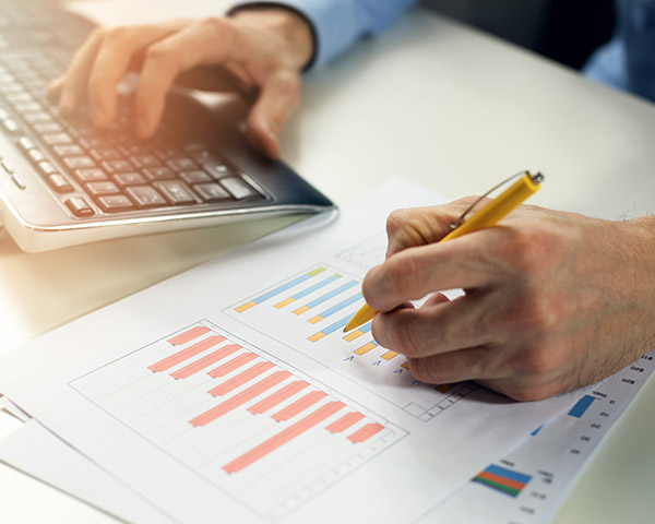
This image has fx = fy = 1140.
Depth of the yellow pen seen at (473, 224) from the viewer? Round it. 0.54m
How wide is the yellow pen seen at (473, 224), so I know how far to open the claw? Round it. 0.01m
